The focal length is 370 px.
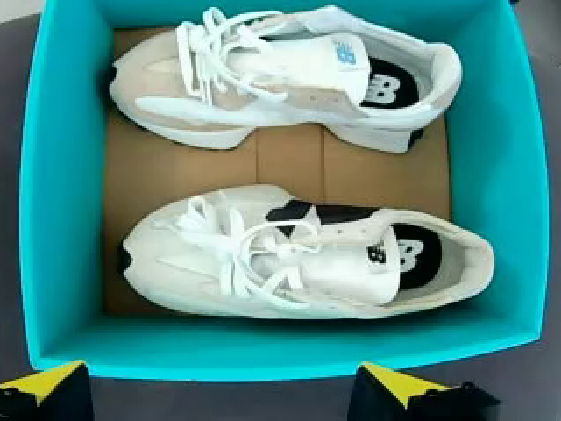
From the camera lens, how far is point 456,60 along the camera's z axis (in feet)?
0.796

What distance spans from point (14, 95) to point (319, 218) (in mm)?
335

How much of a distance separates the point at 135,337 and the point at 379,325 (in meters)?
0.192

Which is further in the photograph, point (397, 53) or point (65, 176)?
point (397, 53)

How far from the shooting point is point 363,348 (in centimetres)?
23.1

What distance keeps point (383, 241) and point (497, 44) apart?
21.9 cm

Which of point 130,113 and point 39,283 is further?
point 130,113

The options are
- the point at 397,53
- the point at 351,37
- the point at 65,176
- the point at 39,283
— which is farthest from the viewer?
the point at 397,53

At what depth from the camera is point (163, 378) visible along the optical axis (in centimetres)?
18.6

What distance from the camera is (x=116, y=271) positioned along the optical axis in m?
0.309

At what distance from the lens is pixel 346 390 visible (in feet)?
1.134

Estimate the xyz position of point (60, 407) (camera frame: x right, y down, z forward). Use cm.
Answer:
(-6.0, 5.5, 7.8)

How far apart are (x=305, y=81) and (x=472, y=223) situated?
21.5 centimetres

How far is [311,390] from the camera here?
33.9 centimetres

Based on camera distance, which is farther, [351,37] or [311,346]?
[351,37]

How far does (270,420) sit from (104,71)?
38.1 cm

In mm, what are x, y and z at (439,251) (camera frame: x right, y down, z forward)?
(143, 34, 308)

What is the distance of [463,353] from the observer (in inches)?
8.63

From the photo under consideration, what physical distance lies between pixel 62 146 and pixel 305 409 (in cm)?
32.8

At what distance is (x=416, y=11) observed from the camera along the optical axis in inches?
11.97

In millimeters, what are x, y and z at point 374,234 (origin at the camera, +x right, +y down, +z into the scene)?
(65, 16, 250)

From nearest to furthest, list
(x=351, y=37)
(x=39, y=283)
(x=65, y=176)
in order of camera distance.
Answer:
(x=39, y=283) < (x=65, y=176) < (x=351, y=37)

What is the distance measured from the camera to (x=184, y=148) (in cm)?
32.7
